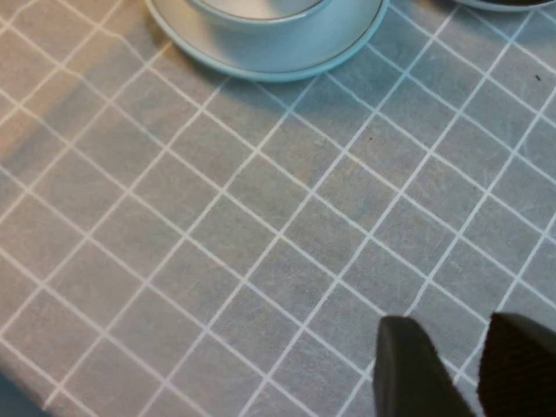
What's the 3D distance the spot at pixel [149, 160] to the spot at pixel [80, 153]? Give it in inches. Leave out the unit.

1.7

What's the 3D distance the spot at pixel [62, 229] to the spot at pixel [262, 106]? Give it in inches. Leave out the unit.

6.1

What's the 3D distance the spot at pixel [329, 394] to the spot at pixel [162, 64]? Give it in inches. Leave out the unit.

9.7

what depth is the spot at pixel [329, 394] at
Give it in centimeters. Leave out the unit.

32.2

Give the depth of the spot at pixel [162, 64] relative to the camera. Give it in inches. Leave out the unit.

14.4

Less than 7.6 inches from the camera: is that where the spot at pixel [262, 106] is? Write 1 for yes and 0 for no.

0

